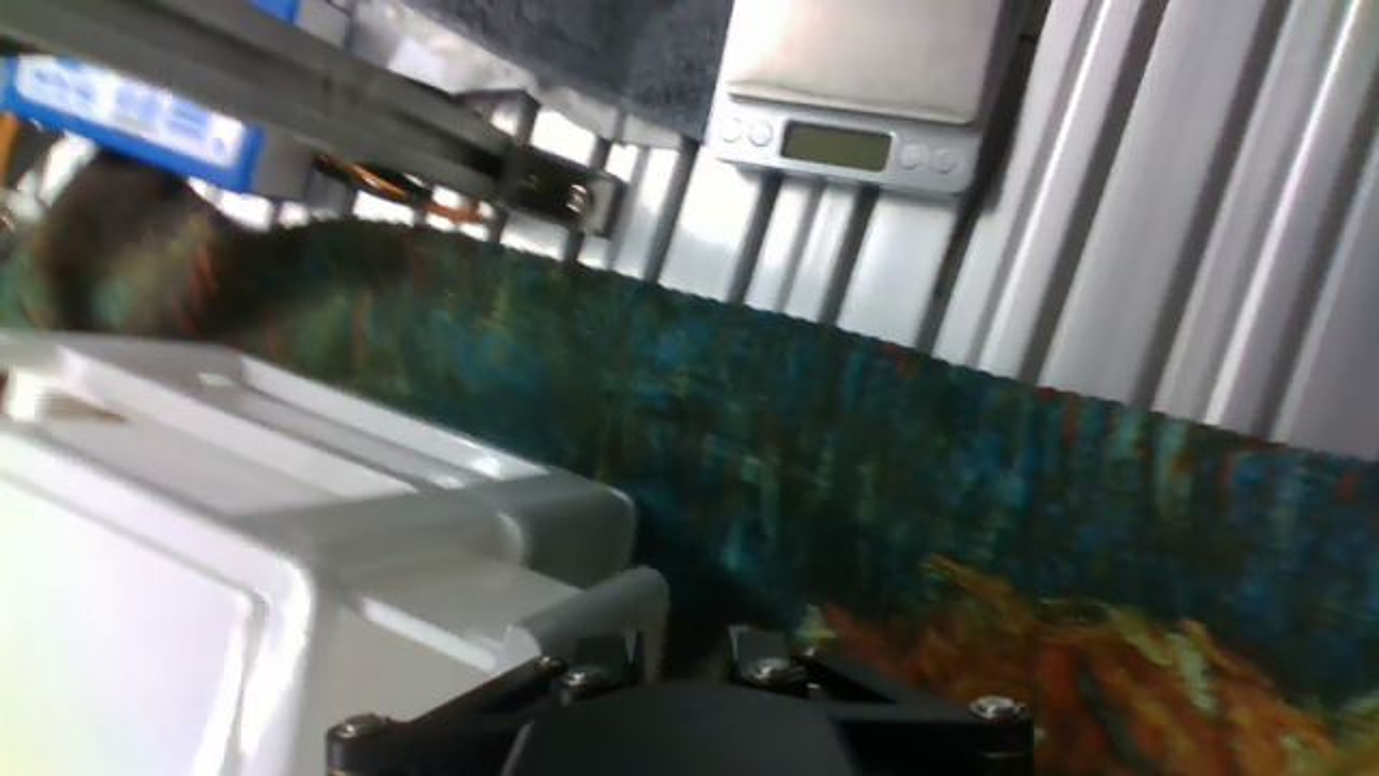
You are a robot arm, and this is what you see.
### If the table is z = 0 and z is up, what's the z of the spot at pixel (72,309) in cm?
2.3cm

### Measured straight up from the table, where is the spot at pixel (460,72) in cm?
2.0cm

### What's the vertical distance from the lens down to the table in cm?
39.2cm

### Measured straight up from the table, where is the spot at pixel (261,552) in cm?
20.0cm

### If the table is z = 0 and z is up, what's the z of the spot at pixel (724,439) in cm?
0.0cm

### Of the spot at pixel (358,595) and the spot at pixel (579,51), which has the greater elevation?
the spot at pixel (358,595)

